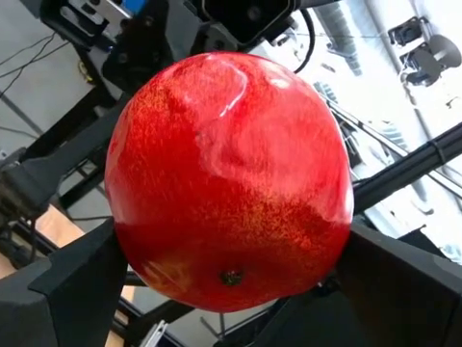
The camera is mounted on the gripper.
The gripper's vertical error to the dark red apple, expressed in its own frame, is 1.1 inches up.
